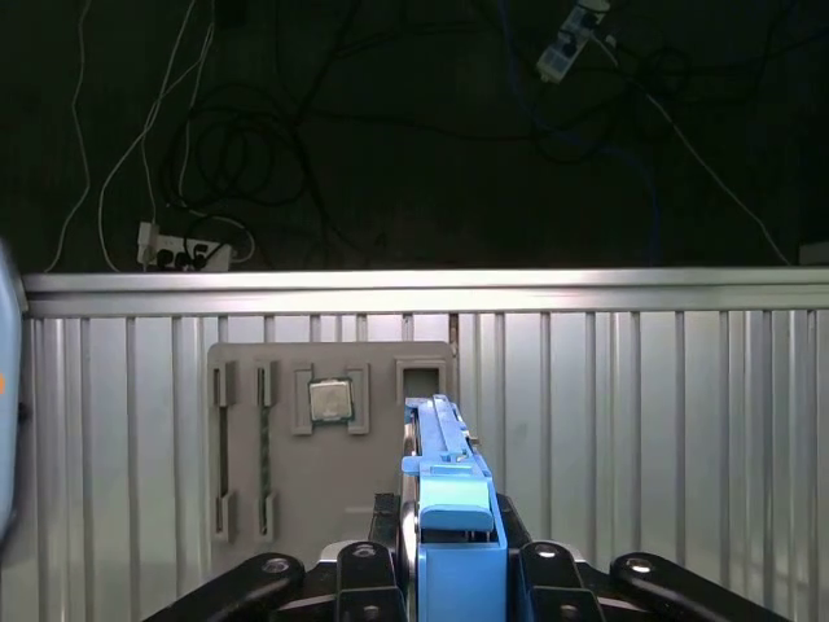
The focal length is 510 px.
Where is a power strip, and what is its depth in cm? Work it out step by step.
Pixel: (162, 252)
Opposite edges: (137, 242), (230, 262)
Span in pixels = √((230 - 137)² + (262 - 242)²) = 95 px
Real span ≈ 22.4 cm
Depth = focal length · real span / span in pixels = 510 · 22.4 / 95 = 120.3 cm
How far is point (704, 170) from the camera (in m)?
1.301
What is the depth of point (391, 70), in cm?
127.0
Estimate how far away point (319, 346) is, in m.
0.432
